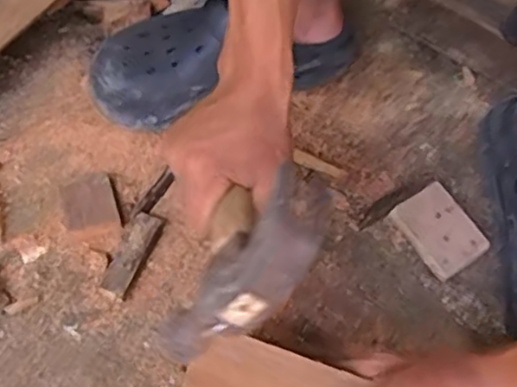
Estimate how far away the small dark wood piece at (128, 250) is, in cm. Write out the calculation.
Edge pixels: (153, 215), (110, 295)
True span ≈ 8.2 cm
Span in the image = √((153 − 110)² + (295 − 215)²) = 91 px
Focal length ≈ 660 px
Depth = focal length × true span ÷ span in the image = 660 × 8.2 ÷ 91 = 59.5 cm
